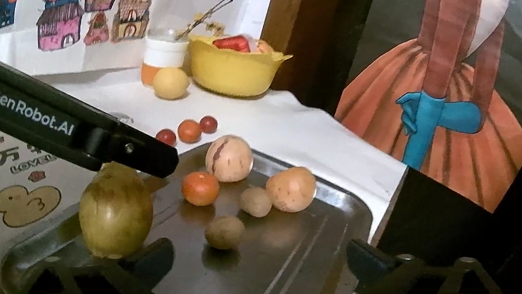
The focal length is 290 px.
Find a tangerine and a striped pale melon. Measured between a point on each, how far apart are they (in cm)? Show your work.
Tangerine: pixel (200, 187), depth ≈ 24.0 cm
Striped pale melon: pixel (229, 158), depth ≈ 27.8 cm
Offset across the image ≈ 3.4 cm
Depth offset = 27.8 - 24.0 = 3.8 cm
Distance = √(offset across the image² + depth offset²) = √(3.4² + 3.8²) = 5.1 cm
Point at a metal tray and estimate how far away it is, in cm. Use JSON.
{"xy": [295, 253], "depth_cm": 22.7}
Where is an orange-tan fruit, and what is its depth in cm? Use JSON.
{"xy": [291, 188], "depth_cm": 25.1}
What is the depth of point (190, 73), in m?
0.595
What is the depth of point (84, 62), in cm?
38.2
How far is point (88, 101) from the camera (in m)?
0.378
